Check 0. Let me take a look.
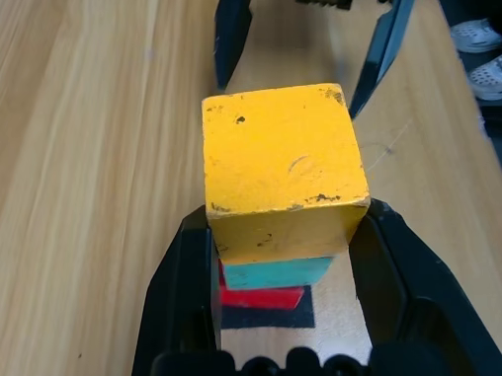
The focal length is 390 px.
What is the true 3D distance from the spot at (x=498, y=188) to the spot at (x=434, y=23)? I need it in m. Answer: about 0.145 metres
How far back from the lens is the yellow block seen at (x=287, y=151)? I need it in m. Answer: about 0.106 metres
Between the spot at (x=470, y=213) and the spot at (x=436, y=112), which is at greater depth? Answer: the spot at (x=436, y=112)
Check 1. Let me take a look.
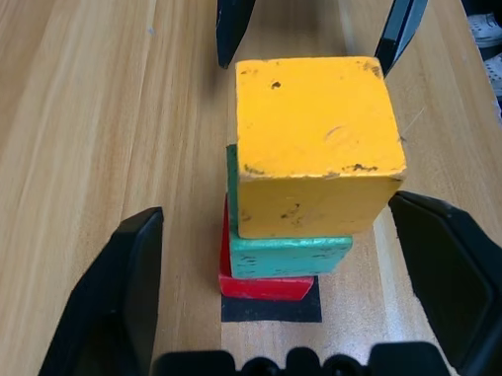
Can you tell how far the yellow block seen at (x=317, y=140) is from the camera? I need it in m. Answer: about 0.096 metres
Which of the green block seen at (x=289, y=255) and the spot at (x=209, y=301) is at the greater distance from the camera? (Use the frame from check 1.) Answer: the spot at (x=209, y=301)
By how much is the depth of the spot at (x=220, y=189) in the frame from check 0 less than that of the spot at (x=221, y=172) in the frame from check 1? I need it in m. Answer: 0.125 metres
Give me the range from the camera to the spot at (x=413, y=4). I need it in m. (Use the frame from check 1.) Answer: about 0.187 metres
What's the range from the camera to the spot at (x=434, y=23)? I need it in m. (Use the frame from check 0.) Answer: about 0.313 metres
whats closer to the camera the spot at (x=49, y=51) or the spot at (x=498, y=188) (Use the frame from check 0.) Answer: the spot at (x=498, y=188)
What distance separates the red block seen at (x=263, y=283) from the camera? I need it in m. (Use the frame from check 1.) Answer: about 0.164 metres
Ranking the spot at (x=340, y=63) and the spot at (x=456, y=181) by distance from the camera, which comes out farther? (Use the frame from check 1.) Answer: the spot at (x=456, y=181)
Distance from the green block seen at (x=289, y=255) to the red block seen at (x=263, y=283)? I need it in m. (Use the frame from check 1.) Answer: about 0.037 metres
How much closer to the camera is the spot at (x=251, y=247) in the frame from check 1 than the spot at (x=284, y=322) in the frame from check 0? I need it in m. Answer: 0.078 metres
